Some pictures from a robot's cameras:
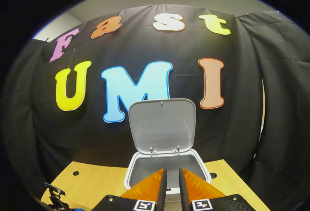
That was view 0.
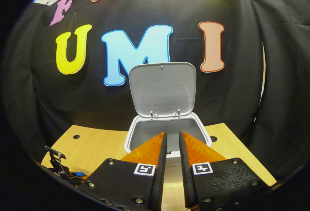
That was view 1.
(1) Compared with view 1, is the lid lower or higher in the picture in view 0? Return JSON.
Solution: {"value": "lower"}
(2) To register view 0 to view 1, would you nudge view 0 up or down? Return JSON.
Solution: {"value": "up"}
